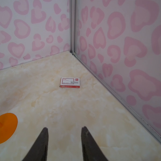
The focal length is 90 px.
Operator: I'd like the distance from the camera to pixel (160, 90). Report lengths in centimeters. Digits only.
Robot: 26.5
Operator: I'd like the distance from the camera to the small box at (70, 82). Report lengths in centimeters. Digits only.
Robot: 32.0
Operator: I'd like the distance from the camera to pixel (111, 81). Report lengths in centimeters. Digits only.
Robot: 39.3
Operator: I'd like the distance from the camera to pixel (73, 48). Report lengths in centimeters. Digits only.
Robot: 52.7
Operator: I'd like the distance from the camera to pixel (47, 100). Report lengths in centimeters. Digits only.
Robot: 27.7
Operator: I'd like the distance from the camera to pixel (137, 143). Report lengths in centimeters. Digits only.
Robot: 22.7
